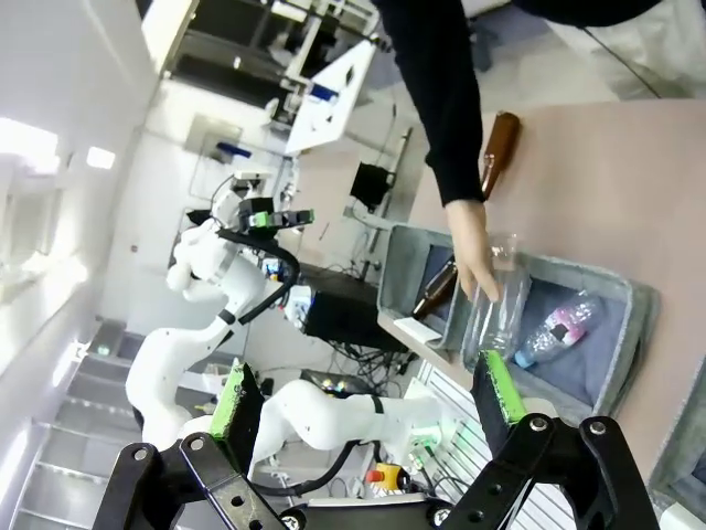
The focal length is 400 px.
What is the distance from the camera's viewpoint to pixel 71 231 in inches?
125.12

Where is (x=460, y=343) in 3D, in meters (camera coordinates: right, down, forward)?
(0.198, 0.132, 0.718)

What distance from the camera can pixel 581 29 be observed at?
0.546 m

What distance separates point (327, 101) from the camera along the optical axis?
2027 millimetres

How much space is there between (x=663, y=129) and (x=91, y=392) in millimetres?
4853

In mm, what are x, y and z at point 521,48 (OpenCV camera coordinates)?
(1046, -1402, 2084)

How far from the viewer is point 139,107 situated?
4.485 meters

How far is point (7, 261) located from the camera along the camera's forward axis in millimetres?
1895

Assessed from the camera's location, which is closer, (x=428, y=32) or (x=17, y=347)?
(x=428, y=32)

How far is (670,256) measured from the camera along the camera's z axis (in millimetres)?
439

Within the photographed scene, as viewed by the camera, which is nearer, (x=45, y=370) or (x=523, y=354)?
(x=523, y=354)

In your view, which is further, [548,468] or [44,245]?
[44,245]

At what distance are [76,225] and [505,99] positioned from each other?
3879mm

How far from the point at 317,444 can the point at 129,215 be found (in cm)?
532.3

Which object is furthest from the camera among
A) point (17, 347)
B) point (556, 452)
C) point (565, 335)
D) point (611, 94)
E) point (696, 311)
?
point (17, 347)

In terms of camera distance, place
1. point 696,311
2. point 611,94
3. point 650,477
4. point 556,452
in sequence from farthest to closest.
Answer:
1. point 611,94
2. point 696,311
3. point 650,477
4. point 556,452

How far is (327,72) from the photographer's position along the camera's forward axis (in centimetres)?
233.9

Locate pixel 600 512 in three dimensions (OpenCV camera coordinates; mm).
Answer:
(63, 61, 75)

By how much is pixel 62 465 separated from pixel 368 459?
3056 millimetres

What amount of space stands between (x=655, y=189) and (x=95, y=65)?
3616 millimetres

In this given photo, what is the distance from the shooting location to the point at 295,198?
2487 mm

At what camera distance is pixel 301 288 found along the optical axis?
1.994m

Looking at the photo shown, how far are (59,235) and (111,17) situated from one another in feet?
6.289
